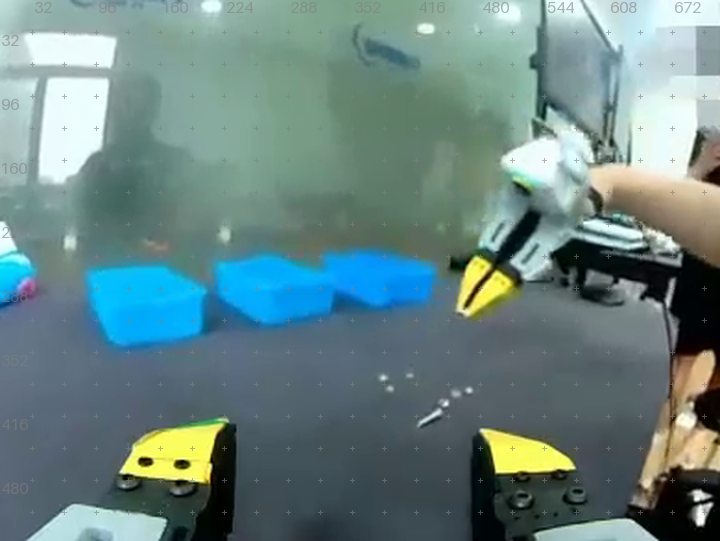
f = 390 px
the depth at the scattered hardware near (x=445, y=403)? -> Close to 12.5 in.
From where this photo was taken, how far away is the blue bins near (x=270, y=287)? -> 18.2 in, roughly.
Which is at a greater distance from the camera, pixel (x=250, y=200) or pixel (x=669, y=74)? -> Pixel (x=669, y=74) lies farther out.
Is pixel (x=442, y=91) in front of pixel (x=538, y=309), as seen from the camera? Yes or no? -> no
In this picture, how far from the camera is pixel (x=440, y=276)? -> Estimated at 34.1 in.
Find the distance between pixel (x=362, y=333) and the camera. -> It's 18.7 in away.
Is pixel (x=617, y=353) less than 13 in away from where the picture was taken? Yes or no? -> no
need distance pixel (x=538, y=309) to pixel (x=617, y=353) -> Somewhere around 8.2 in.
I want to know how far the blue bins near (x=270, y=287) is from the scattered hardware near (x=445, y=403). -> Close to 9.8 in.
